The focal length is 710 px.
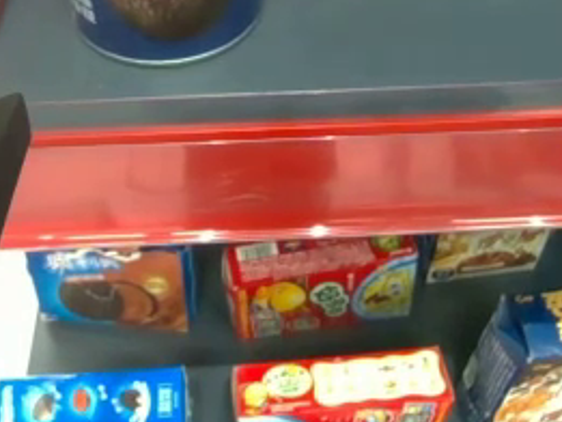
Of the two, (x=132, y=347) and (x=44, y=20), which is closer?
(x=44, y=20)

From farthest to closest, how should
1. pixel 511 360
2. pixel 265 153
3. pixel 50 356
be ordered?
pixel 50 356
pixel 511 360
pixel 265 153

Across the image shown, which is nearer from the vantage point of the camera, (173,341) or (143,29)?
(143,29)

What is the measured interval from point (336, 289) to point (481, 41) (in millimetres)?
346

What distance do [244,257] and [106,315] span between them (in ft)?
0.459

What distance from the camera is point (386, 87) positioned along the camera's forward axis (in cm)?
23.0

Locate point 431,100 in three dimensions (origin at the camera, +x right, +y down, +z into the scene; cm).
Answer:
(4.9, -3.7, 23.2)

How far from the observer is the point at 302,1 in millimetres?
252

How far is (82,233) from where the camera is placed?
223 mm

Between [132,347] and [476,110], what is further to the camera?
[132,347]

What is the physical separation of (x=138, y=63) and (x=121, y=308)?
0.383 m

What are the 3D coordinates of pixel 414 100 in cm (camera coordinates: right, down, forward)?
(4.3, -3.7, 23.1)

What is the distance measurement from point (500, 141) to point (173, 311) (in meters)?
0.407

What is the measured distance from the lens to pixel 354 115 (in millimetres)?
232

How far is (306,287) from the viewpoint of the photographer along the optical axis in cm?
55.9

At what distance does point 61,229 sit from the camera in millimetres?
221

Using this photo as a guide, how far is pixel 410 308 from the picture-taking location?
59.7 centimetres

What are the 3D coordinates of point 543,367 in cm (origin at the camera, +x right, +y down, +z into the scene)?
(16.0, 9.5, 44.8)

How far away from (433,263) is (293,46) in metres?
0.395

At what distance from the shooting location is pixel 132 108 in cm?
22.5

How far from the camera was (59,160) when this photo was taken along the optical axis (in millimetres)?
212

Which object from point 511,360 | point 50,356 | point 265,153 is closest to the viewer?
point 265,153

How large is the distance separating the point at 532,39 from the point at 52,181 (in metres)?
0.167
